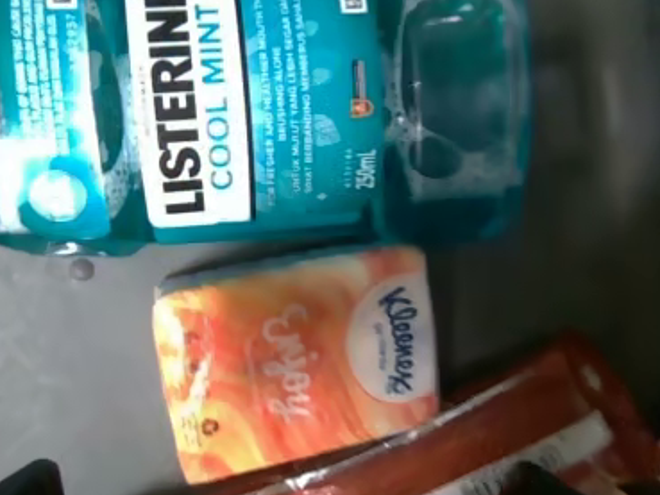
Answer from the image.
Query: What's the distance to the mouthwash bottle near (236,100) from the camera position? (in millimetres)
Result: ~126 mm
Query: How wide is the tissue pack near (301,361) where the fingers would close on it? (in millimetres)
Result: ~74 mm
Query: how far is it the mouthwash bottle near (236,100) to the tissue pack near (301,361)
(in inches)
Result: ~2.6 in
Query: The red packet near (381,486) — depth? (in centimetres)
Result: ~16.2 cm
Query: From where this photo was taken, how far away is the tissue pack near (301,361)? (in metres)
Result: ~0.152 m
